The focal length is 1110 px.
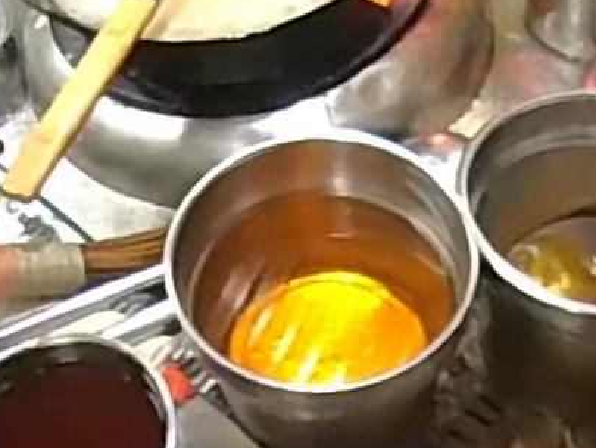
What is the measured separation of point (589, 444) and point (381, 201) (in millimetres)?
265

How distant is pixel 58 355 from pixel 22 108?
1.489 feet

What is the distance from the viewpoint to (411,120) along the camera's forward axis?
1103mm

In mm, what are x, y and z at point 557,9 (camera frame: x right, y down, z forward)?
(281, -232, 1187)

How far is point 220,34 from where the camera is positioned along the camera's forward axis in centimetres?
102.9

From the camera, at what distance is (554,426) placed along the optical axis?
93.9cm

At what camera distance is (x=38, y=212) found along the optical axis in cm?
113.2

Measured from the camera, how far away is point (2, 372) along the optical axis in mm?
811

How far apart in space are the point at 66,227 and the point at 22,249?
0.181 meters

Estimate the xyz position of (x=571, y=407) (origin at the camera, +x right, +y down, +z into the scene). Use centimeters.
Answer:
(22.5, 14.9, 93.8)

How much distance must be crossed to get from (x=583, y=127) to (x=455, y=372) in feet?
0.823

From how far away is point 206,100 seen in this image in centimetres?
111.3

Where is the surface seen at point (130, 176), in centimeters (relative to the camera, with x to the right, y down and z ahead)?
(-17.4, -5.0, 114.1)

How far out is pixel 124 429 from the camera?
927mm

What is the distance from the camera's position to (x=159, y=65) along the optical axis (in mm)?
1088

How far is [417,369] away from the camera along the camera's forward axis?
2.699 feet

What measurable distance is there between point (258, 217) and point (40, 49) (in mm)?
432

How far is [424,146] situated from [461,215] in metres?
0.221
